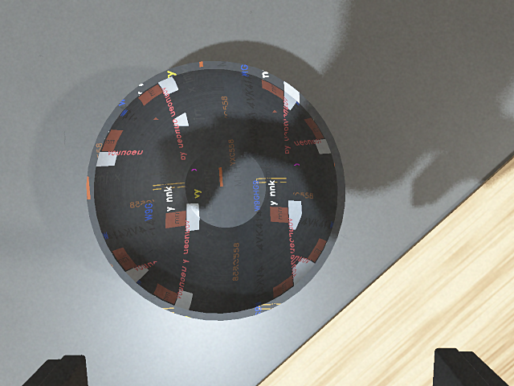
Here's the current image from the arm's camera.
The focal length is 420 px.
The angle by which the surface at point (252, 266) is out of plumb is 42°.
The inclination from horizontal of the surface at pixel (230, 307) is 76°.
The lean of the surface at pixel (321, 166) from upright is 29°.
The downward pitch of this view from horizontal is 84°.
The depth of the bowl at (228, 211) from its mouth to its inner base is 0.04 m.
